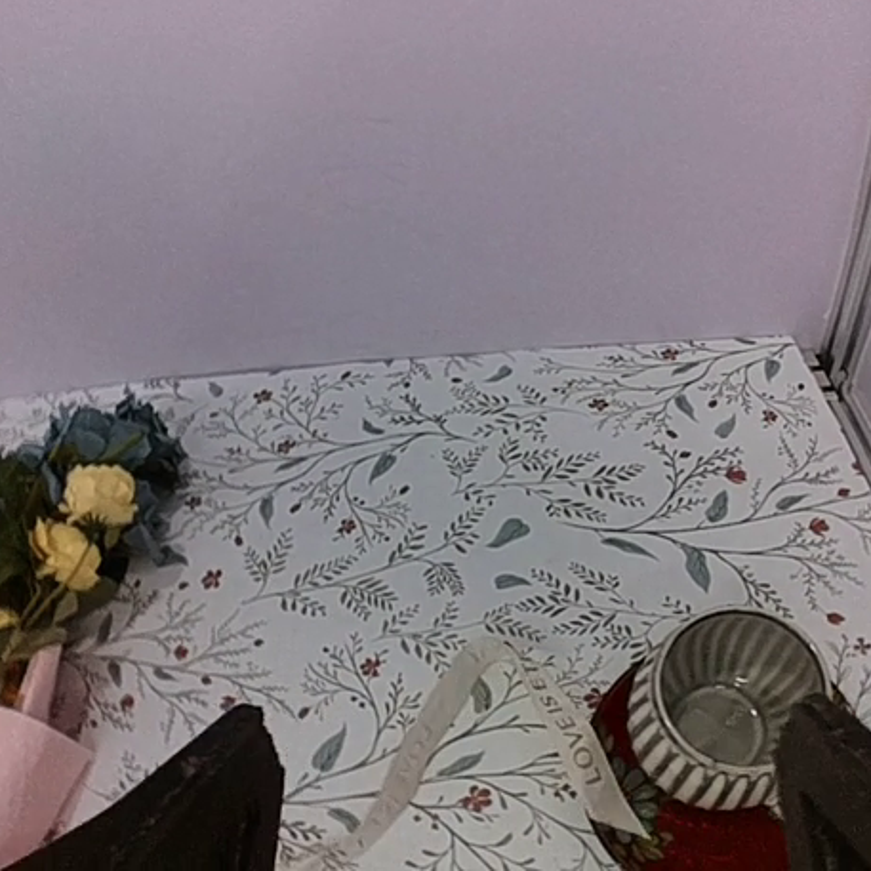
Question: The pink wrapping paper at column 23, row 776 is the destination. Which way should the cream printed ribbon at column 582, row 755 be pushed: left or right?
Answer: left

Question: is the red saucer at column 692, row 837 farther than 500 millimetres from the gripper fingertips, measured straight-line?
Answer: no

